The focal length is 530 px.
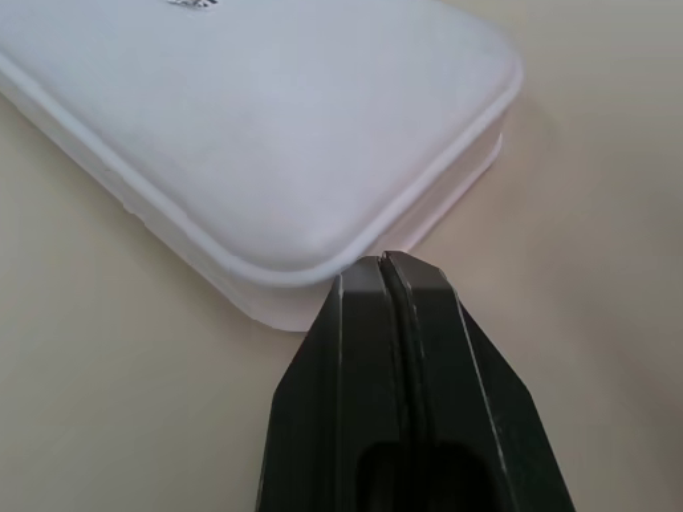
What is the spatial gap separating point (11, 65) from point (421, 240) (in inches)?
3.98

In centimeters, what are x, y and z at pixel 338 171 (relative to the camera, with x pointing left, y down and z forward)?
(0.0, -1.6, 9.7)

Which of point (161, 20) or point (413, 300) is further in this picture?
point (161, 20)

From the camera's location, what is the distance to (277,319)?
10.8cm

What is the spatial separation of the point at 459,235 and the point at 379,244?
0.122 ft

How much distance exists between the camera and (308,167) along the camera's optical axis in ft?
0.320

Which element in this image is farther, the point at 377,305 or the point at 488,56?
the point at 488,56

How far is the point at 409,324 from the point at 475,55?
7.2 cm

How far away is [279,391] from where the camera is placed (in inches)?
2.60

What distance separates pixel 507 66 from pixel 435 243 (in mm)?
43

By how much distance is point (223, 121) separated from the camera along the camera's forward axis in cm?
10.4

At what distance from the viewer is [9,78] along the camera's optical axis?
0.375ft

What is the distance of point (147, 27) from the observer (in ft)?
0.392

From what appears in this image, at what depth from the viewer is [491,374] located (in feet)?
0.207

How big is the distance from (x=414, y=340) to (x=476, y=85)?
0.215 feet

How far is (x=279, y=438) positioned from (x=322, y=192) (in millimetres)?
48

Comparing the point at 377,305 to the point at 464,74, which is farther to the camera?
the point at 464,74

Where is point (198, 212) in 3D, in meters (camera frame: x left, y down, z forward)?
(0.026, -0.008, 0.094)

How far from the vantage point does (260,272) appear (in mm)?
90

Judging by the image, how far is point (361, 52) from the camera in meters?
0.111

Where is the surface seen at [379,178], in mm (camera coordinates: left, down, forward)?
(-7, -14, 97)
